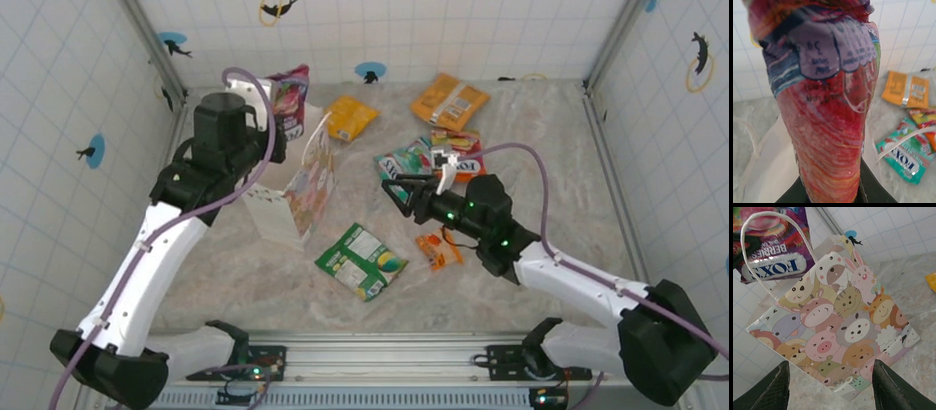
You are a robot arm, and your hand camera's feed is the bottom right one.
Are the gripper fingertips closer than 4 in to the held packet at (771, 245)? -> no
